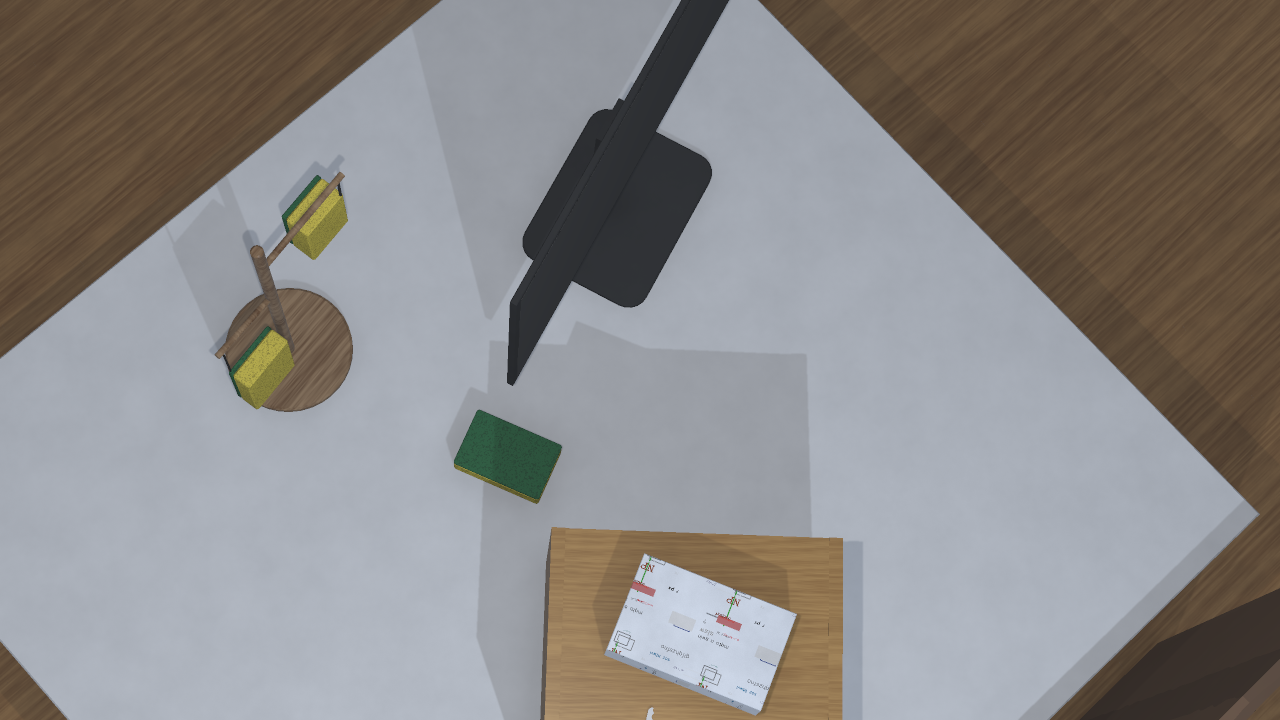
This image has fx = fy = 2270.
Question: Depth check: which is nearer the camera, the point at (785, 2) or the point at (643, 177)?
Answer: the point at (643, 177)

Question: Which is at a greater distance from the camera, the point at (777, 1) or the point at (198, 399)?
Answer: the point at (777, 1)

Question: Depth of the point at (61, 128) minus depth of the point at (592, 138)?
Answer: about 71cm

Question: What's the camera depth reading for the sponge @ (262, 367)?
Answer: about 257cm

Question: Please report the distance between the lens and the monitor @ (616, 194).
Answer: about 268cm

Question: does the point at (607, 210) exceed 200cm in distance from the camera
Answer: yes

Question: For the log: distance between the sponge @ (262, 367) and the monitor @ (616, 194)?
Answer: about 46cm

